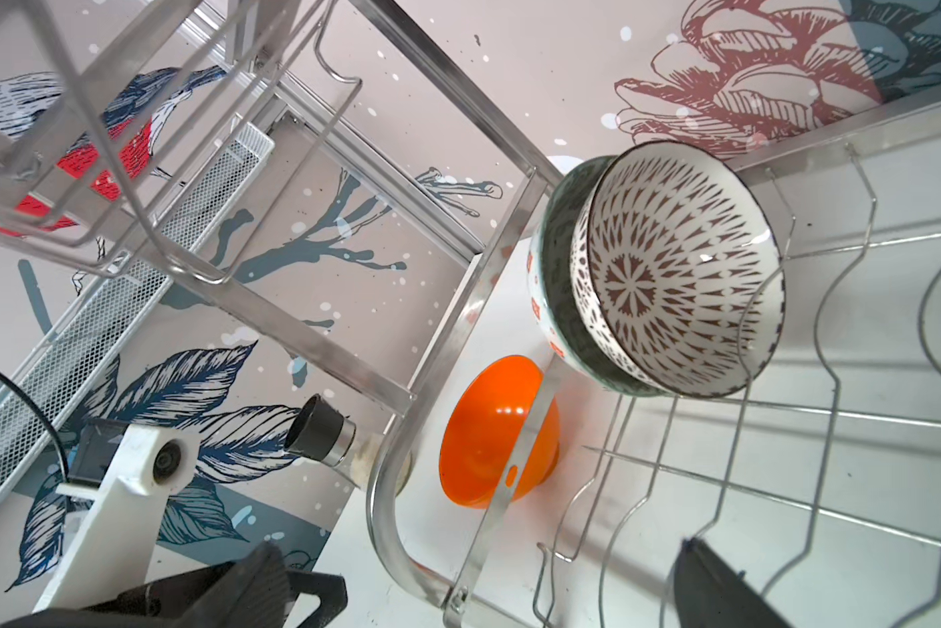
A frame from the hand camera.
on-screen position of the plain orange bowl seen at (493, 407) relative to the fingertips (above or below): Above.
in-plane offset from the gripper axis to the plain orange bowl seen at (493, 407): 15mm right, 158mm down.
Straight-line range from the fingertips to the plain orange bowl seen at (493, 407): 291mm.
